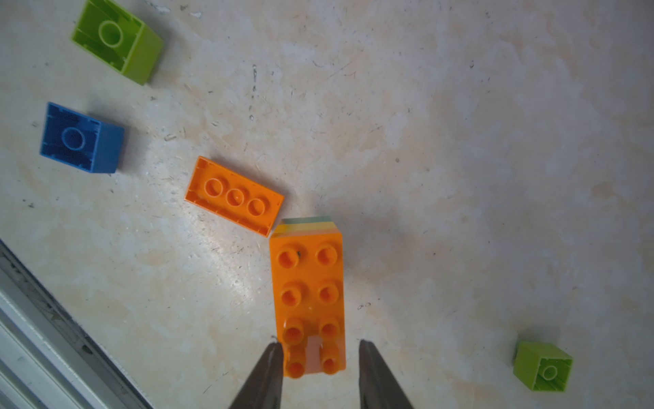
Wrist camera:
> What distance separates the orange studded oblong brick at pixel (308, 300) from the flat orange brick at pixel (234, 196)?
0.102 meters.
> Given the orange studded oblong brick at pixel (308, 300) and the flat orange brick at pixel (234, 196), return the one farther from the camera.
The flat orange brick.
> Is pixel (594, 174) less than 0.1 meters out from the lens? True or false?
False.
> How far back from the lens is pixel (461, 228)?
0.202 meters.
